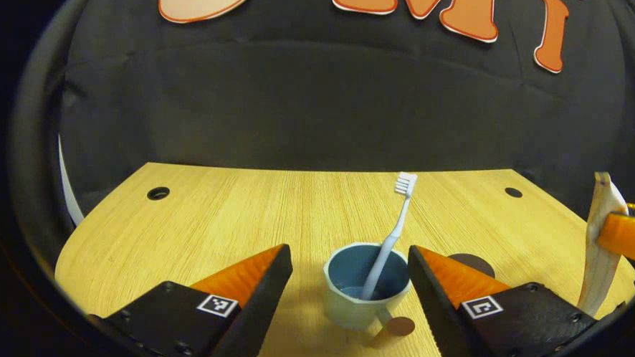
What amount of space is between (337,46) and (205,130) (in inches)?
13.65

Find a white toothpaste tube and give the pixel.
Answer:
[598, 269]

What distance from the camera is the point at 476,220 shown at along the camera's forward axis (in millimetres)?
355

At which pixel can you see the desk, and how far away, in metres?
[215, 226], 0.341 metres

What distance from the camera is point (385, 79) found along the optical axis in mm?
395

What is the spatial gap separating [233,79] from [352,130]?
279 millimetres

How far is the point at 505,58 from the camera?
0.318 m

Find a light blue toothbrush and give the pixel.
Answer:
(396, 226)

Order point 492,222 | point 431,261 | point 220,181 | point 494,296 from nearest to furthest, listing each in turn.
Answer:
point 494,296 → point 431,261 → point 492,222 → point 220,181

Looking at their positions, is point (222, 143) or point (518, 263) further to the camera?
point (222, 143)

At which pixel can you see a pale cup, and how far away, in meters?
[358,309], 0.164 meters

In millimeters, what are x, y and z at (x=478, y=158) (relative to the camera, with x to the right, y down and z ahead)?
(433, -49, 509)

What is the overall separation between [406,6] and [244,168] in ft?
1.743

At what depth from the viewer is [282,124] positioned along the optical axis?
46.0 cm

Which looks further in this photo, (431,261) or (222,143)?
(222,143)

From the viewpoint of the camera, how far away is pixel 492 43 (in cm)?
30.2

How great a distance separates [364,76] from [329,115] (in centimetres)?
11.5

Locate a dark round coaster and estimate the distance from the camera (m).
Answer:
(474, 262), 0.264 m

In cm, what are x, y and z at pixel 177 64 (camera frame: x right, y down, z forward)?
(-31.5, -25.6, 36.7)

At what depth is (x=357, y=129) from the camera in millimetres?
466

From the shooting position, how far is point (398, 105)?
0.426 meters

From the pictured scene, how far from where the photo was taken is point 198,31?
324mm
